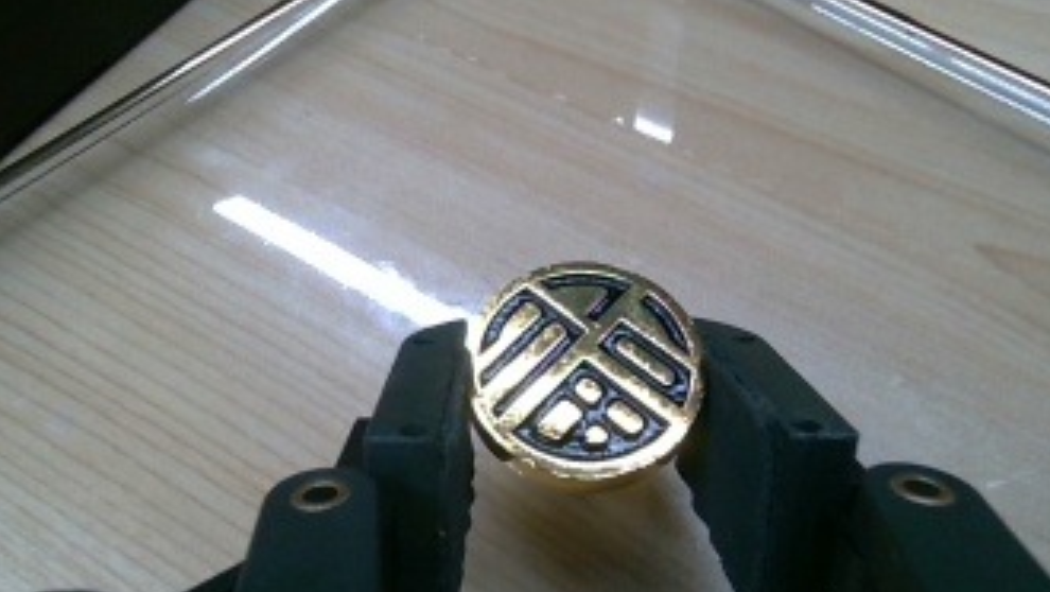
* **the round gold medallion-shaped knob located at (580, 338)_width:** 2.7 cm
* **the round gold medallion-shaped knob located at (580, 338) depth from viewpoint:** 8.3 cm
